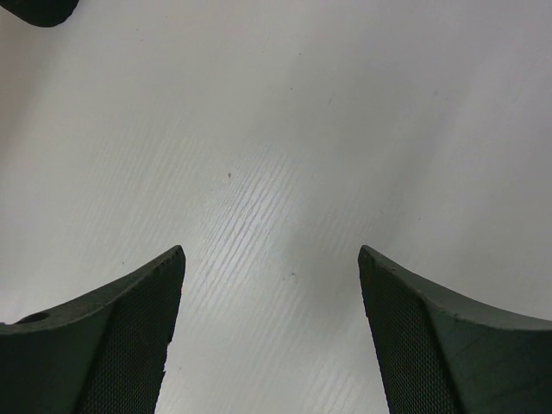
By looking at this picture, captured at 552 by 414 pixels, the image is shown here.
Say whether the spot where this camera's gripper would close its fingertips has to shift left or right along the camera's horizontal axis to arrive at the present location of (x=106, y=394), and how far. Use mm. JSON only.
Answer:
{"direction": "left", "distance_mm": 38}

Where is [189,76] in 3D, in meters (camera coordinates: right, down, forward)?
(-0.064, -0.100, 0.254)

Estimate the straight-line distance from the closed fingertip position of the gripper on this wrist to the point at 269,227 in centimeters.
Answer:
8.6

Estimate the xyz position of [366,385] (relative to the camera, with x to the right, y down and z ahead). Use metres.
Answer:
(0.059, 0.115, 0.217)

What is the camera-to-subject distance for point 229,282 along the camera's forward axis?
24.0 centimetres

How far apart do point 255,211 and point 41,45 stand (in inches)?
9.47

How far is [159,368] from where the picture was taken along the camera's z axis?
0.380ft

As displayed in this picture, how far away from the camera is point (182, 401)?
0.806ft

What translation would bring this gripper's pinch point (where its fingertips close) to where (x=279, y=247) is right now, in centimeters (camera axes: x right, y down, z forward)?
(0.5, 0.6, 8.4)

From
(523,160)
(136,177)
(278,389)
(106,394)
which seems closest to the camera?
(106,394)

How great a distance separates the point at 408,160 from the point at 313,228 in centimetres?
7.5

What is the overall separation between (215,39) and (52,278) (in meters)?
0.23

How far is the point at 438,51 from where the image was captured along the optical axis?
214mm

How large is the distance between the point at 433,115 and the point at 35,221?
1.045 feet

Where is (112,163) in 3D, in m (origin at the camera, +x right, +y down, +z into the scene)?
(-0.129, -0.035, 0.266)

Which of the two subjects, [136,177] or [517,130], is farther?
[136,177]

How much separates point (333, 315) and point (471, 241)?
9.8 cm

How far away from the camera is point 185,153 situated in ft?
0.83

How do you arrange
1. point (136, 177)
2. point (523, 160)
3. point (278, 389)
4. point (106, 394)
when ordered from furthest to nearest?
point (136, 177) > point (278, 389) > point (523, 160) > point (106, 394)

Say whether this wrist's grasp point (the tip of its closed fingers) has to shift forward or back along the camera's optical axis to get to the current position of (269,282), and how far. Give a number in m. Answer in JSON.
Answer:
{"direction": "forward", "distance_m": 0.085}

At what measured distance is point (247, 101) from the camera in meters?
0.24

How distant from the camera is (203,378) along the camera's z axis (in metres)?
0.24

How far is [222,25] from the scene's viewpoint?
0.25 meters

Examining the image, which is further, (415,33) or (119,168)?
(119,168)

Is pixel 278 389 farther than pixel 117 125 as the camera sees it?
No

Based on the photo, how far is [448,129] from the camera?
211 millimetres

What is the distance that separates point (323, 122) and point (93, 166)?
0.18 metres
